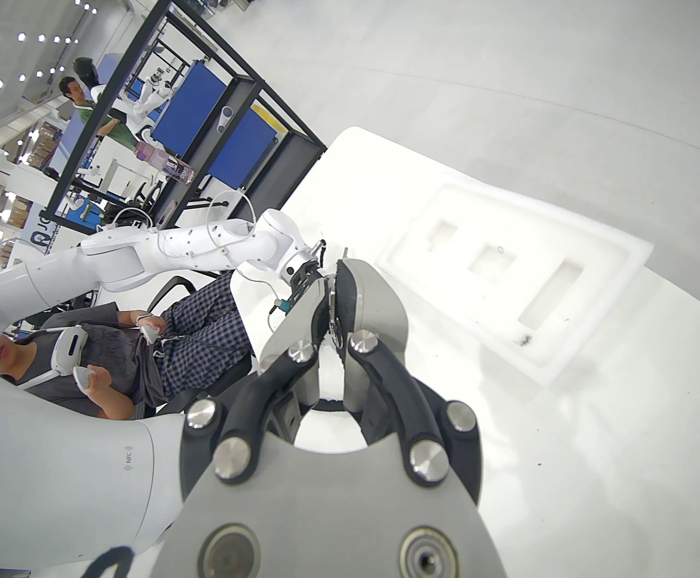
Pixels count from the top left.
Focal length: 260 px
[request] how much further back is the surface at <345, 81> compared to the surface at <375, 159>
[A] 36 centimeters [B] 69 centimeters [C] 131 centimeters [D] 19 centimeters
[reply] C
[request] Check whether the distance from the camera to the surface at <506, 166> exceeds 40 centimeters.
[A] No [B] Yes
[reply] B
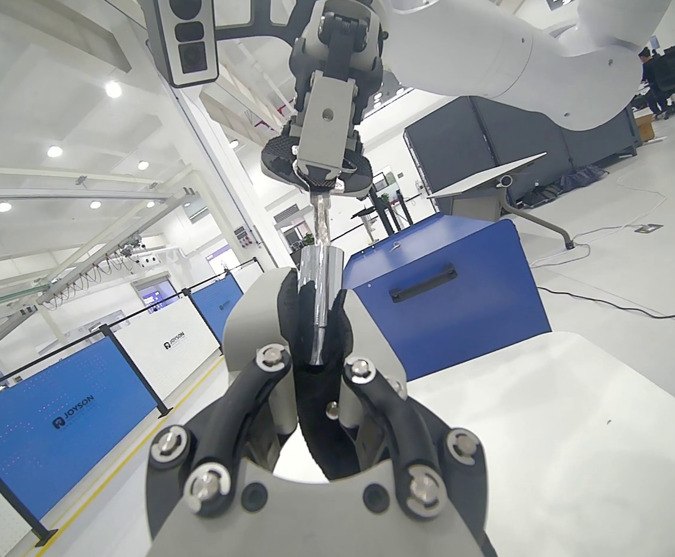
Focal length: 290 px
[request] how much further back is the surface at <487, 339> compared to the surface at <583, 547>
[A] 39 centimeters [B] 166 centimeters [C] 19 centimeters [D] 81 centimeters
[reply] A
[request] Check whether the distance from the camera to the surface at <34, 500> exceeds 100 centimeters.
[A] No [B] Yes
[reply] B
